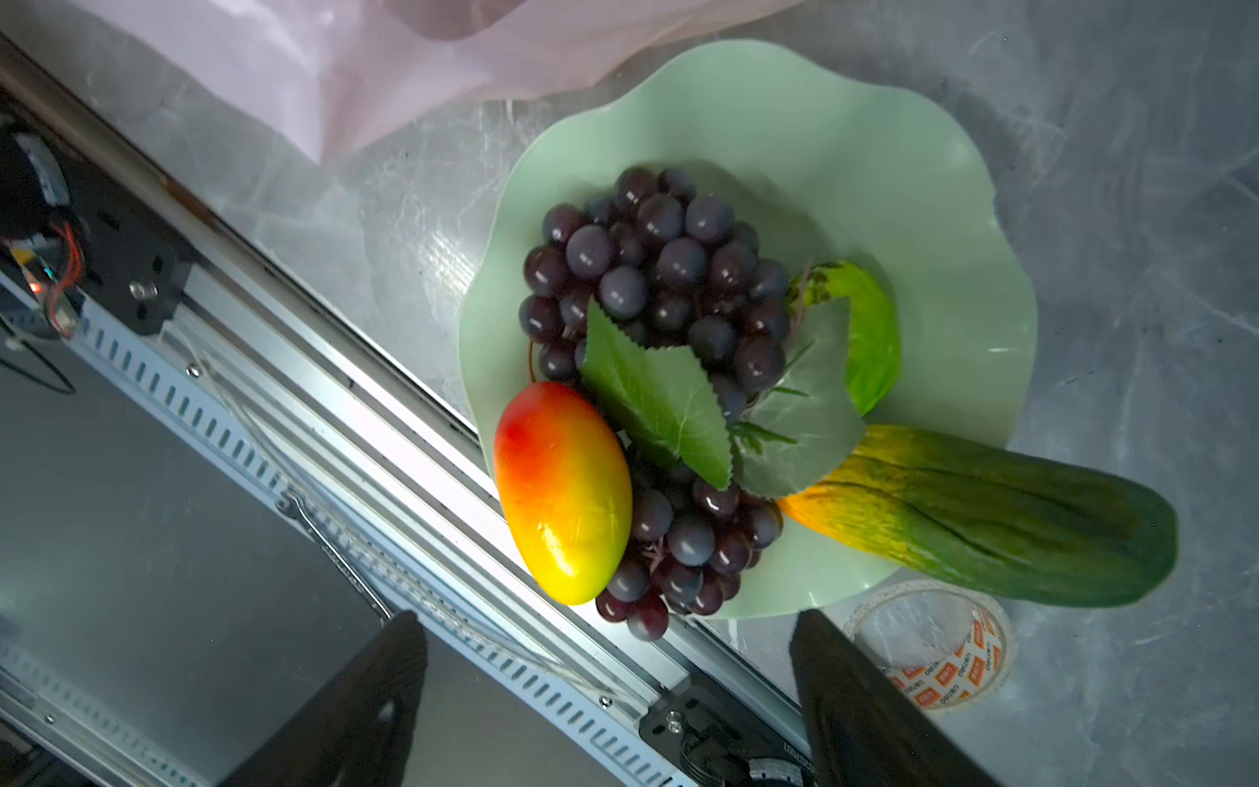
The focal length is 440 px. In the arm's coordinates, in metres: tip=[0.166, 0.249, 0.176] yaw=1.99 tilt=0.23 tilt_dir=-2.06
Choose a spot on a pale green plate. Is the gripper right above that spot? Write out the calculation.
Pale green plate: pixel (841, 162)
Going straight down, the gripper lands at: (650, 452)
Offset right in the image: about 0.068 m
Offset up in the image: about 0.106 m
Image right, in the arm's axes = (cos(yaw), sin(yaw)) = (cos(1.99), sin(1.99)) = (-0.407, 0.913)
Image up, in the arm's axes = (-sin(yaw), cos(yaw)) = (-0.913, -0.407)
Move = offset right * image right + offset up * image up = 0.068 * (-0.407, 0.913) + 0.106 * (-0.913, -0.407) = (-0.124, 0.019) m
Target = tip + move = (0.166, 0.249) + (-0.124, 0.019) = (0.042, 0.268) m
Distance to move = sqrt((-0.124)^2 + 0.019^2) = 0.125 m
Lined up (within 0.02 m)? 0.125 >= 0.02, so no
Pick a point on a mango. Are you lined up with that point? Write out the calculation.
Mango: pixel (561, 471)
Going straight down, the gripper lands at: (650, 452)
Offset right in the image: about -0.027 m
Offset up in the image: about 0.008 m (measured in the arm's xy plane; from this camera angle, the point appears below the landing spot)
Image right, in the arm's axes = (cos(yaw), sin(yaw)) = (cos(1.99), sin(1.99)) = (-0.407, 0.913)
Image up, in the arm's axes = (-sin(yaw), cos(yaw)) = (-0.913, -0.407)
Move = offset right * image right + offset up * image up = -0.027 * (-0.407, 0.913) + 0.008 * (-0.913, -0.407) = (0.004, -0.028) m
Target = tip + move = (0.166, 0.249) + (0.004, -0.028) = (0.170, 0.221) m
Distance to move = sqrt(0.004^2 + (-0.028)^2) = 0.028 m
Lined up (within 0.02 m)? 0.028 >= 0.02, so no
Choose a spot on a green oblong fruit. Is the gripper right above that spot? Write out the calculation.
Green oblong fruit: pixel (837, 280)
Going straight down, the gripper lands at: (650, 452)
Offset right in the image: about 0.068 m
Offset up in the image: about 0.065 m
Image right, in the arm's axes = (cos(yaw), sin(yaw)) = (cos(1.99), sin(1.99)) = (-0.407, 0.913)
Image up, in the arm's axes = (-sin(yaw), cos(yaw)) = (-0.913, -0.407)
Move = offset right * image right + offset up * image up = 0.068 * (-0.407, 0.913) + 0.065 * (-0.913, -0.407) = (-0.087, 0.036) m
Target = tip + move = (0.166, 0.249) + (-0.087, 0.036) = (0.079, 0.285) m
Distance to move = sqrt((-0.087)^2 + 0.036^2) = 0.094 m
Lined up (within 0.02 m)? 0.094 >= 0.02, so no
